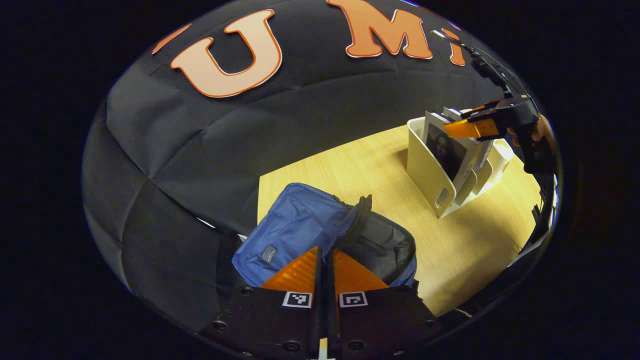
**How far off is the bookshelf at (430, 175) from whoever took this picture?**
It's roughly 340 millimetres from the lens.

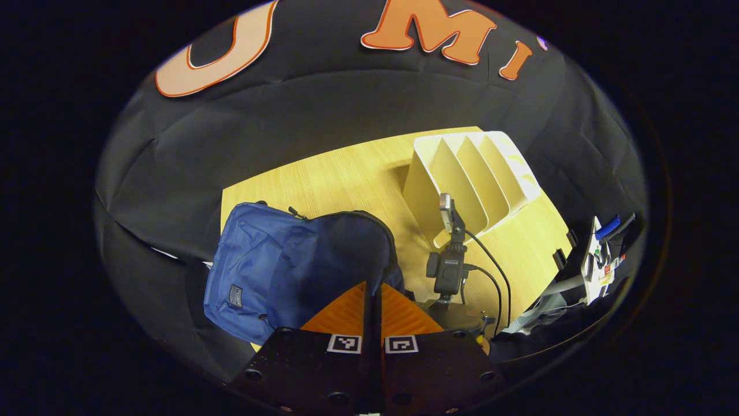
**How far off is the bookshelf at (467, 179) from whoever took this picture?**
It's roughly 349 millimetres from the lens.

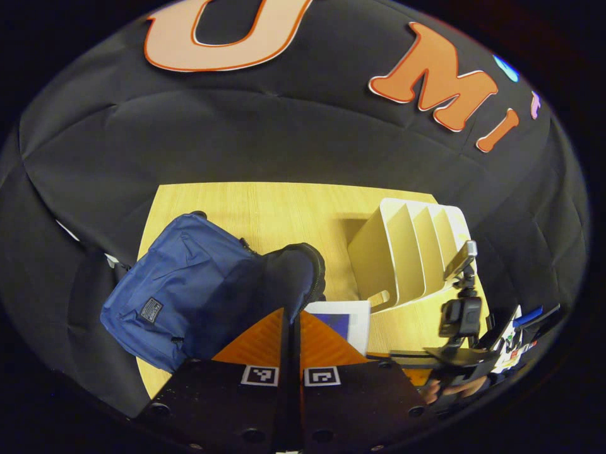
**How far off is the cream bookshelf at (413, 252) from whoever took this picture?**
It's roughly 407 millimetres from the lens.

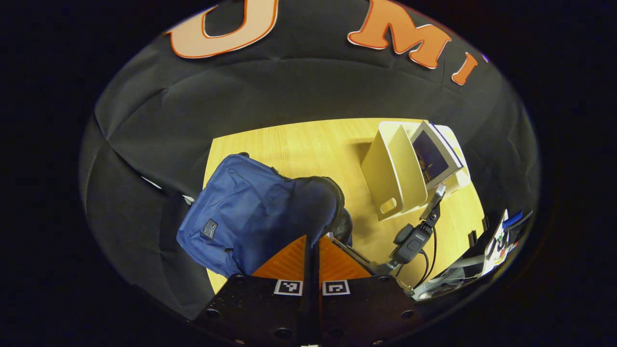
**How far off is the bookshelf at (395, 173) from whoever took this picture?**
It's roughly 313 millimetres from the lens.

